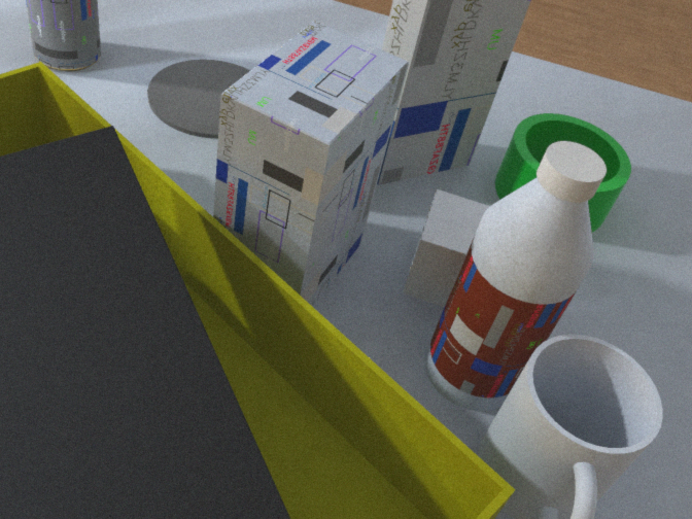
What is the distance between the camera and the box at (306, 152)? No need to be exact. 0.39 m
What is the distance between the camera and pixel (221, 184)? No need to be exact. 0.43 m
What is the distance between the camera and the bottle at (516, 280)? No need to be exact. 0.39 m
